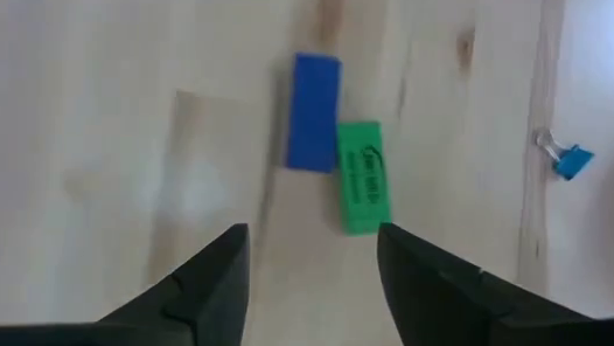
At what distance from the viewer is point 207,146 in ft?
0.53

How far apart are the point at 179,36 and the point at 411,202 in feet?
0.42

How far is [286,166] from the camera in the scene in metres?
0.17

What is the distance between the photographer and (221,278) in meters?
0.07

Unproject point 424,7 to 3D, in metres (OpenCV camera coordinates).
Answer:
(0.055, -0.078, 0.182)

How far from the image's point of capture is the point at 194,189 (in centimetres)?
16.0

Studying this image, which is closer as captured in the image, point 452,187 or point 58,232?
point 58,232

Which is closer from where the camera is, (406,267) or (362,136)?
(406,267)

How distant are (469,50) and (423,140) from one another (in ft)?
0.16

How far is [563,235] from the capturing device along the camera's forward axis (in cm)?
18.6

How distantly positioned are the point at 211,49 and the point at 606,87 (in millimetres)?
192

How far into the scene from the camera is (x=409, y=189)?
0.17 meters

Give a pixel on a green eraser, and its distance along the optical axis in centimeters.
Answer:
(361, 177), 16.6 centimeters

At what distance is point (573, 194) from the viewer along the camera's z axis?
18.8 centimetres

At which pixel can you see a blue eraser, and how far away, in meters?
[314,113], 0.164 meters

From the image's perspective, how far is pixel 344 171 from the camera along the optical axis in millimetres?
165

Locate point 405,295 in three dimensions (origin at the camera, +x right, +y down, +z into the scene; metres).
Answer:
(0.023, 0.028, 0.090)

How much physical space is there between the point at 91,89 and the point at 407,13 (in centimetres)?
14.6

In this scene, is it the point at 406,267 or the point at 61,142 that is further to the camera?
the point at 61,142
